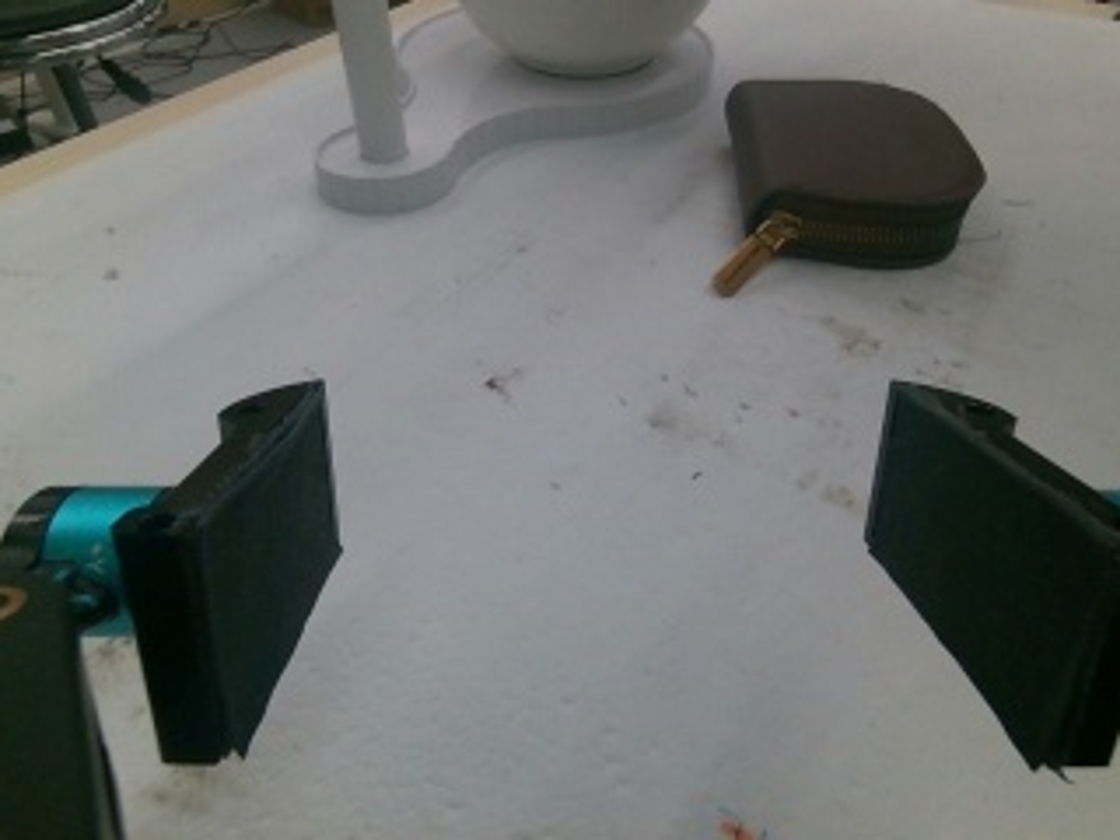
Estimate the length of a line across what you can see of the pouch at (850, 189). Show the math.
Actual span ≈ 8.1 cm
Edge pixels: (740, 189), (978, 189)
Span in pixels = 978 - 740 = 238 px
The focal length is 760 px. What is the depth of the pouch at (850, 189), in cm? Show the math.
Distance from the camera = focal length × actual span / span in pixels = 760 × 8.1 / 238 = 25.9 cm
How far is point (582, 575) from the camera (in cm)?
18.2
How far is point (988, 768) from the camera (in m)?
0.148
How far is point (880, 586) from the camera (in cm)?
17.9
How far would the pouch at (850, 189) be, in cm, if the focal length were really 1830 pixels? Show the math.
Distance from the camera = focal length × actual span / span in pixels = 1830 × 8.1 / 238 = 62.3 cm
